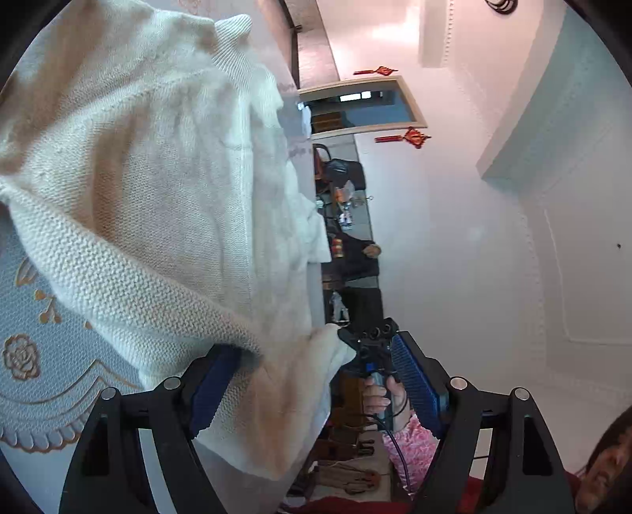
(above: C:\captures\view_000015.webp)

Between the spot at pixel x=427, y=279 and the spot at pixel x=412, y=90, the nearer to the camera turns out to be the spot at pixel x=427, y=279.
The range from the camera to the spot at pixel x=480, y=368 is 2.42 metres.
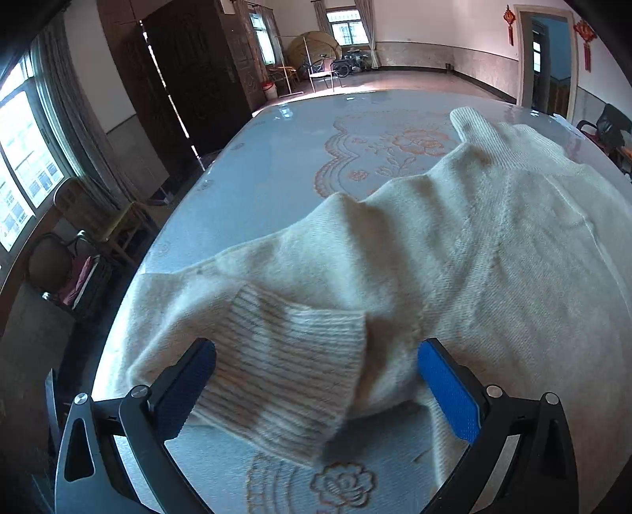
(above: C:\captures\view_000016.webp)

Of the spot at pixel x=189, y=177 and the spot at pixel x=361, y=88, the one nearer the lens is the spot at pixel x=189, y=177.
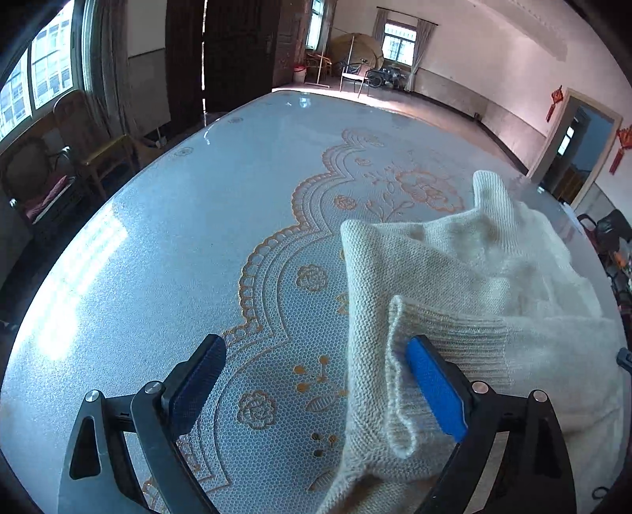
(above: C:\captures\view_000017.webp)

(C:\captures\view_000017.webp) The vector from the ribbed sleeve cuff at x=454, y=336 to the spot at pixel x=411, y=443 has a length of 0.06 metres.
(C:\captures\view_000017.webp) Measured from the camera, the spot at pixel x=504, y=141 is 3.83 metres away.
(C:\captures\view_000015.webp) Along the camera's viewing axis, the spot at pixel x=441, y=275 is 2.82 metres out.
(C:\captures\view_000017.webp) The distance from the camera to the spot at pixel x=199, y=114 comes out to 2.31 metres.
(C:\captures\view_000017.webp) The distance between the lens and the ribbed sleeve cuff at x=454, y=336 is 0.11 metres.
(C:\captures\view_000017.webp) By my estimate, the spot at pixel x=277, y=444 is 0.09 metres from the camera.
